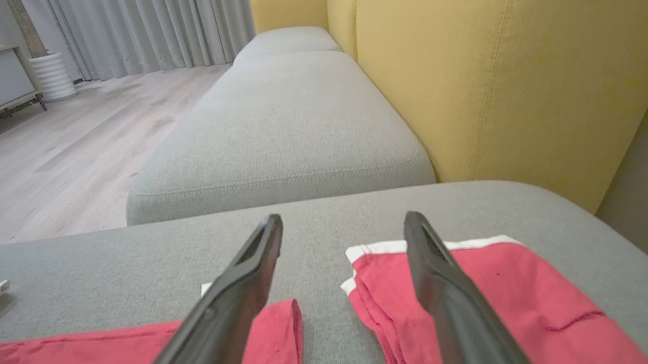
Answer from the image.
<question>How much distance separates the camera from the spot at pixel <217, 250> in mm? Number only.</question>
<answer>310</answer>
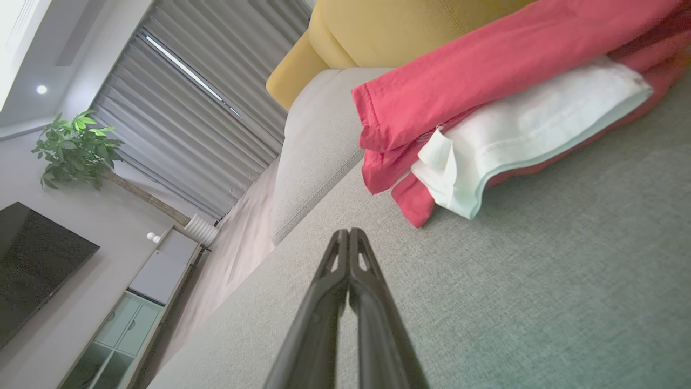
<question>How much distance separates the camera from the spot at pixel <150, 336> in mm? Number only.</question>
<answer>1945</answer>
